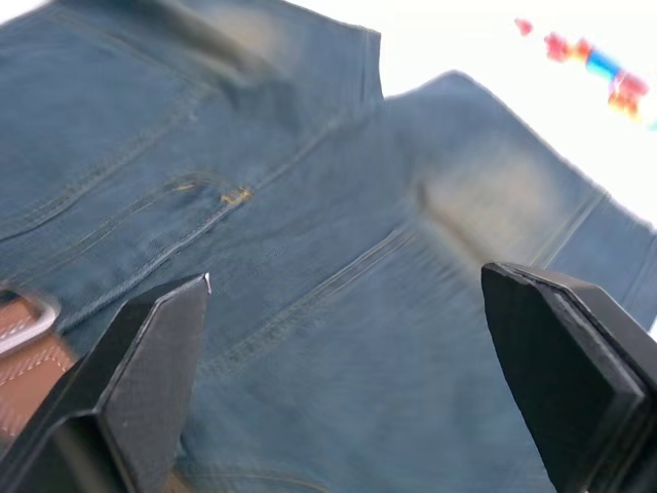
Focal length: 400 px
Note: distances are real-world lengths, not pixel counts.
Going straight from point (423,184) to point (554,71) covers 36.5 centimeters.
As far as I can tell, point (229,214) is 24.4 centimeters from the camera.
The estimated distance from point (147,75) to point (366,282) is 23.8 centimeters.
